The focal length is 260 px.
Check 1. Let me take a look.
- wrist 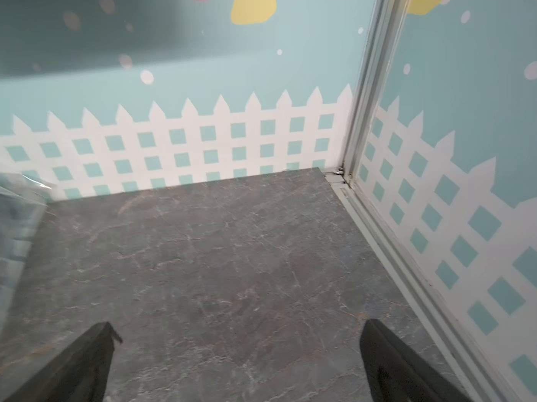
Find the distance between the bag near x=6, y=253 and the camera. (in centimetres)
32.3 cm
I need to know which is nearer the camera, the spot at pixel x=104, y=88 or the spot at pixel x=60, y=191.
the spot at pixel x=104, y=88
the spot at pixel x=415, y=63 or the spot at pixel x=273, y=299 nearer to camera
the spot at pixel x=273, y=299
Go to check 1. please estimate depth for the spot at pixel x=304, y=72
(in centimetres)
48.1 cm
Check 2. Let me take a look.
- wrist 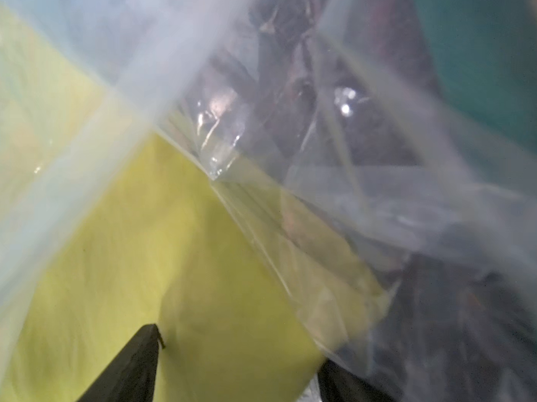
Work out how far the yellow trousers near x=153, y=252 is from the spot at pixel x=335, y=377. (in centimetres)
7.5 cm
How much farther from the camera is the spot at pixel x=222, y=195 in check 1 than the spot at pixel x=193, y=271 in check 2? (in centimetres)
41.2 cm
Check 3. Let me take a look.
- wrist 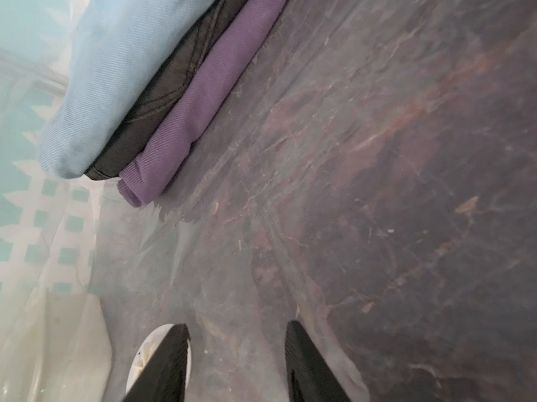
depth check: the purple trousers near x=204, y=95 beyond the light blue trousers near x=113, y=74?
yes
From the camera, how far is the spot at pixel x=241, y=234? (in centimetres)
16.5 cm
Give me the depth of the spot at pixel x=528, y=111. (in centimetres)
8.7 cm
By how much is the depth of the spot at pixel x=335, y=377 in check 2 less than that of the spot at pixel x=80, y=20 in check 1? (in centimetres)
26.7 cm
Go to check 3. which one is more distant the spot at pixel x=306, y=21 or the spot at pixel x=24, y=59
the spot at pixel x=24, y=59
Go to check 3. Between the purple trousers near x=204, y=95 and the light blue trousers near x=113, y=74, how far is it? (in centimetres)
6.5 cm
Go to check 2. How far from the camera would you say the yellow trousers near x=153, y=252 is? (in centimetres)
9.9 cm
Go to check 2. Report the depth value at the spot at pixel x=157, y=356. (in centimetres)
9.2 cm
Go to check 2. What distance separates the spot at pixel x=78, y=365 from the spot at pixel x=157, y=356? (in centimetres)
4.8 cm
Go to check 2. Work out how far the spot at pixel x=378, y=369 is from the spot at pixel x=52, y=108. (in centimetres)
15.2 cm
